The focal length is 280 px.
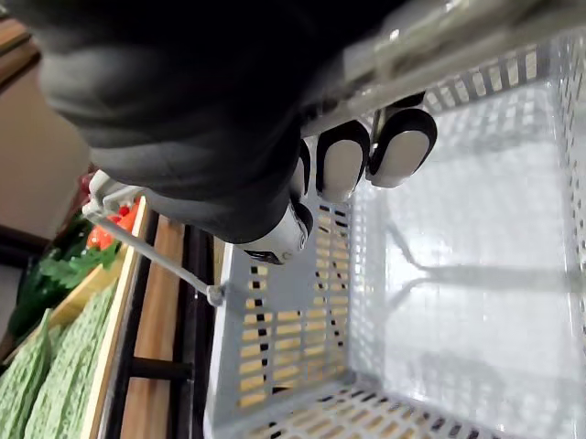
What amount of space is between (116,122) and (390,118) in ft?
0.274

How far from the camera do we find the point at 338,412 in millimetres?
260

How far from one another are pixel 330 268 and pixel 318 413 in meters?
0.143

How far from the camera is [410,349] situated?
290 mm

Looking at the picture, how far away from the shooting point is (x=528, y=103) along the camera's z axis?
10.14 inches

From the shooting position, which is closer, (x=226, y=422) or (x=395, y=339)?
(x=226, y=422)

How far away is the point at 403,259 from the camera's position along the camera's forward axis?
316 millimetres

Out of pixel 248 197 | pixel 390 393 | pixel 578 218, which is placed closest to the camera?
pixel 248 197

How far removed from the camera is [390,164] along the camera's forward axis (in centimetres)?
10.6

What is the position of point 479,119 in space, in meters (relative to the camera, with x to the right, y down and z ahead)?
(0.200, -0.114, 0.284)

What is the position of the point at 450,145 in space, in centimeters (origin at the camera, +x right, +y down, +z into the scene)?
(17.8, -9.0, 29.7)

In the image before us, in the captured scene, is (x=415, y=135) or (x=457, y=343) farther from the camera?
(x=457, y=343)

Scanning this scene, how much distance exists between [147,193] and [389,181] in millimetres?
90

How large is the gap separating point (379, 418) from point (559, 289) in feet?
0.625

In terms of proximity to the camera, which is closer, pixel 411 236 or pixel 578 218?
pixel 578 218

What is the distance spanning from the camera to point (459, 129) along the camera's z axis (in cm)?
29.3

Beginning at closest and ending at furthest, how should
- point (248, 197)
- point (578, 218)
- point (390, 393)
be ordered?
point (248, 197) < point (578, 218) < point (390, 393)

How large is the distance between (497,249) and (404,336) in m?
0.126

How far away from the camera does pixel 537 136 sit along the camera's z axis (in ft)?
0.827

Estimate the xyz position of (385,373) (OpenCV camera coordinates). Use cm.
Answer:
(10.7, 15.6, 29.8)

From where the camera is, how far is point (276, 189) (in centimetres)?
7.3

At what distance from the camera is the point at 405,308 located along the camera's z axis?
0.998ft
